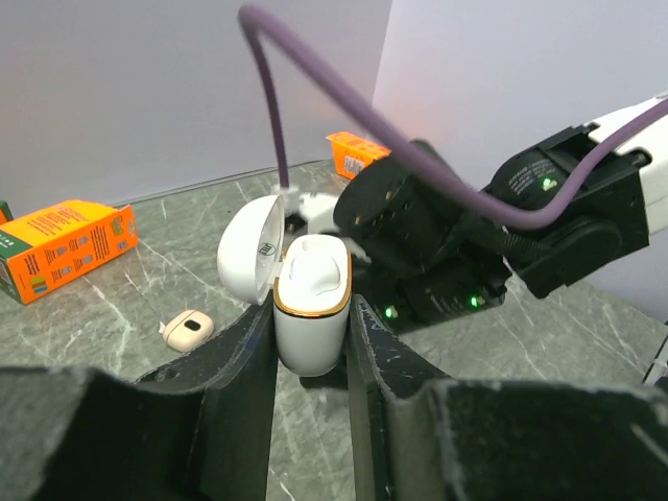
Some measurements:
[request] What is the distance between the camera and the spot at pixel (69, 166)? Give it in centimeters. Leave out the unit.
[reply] 62.4
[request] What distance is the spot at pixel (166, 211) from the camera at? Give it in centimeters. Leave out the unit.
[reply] 68.5
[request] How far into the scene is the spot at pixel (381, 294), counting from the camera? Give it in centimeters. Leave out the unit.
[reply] 28.7
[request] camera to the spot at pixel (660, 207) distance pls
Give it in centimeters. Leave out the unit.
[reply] 21.8
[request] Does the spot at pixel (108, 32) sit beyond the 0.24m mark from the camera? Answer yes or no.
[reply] Yes.
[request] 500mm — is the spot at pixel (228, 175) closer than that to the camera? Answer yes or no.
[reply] No.
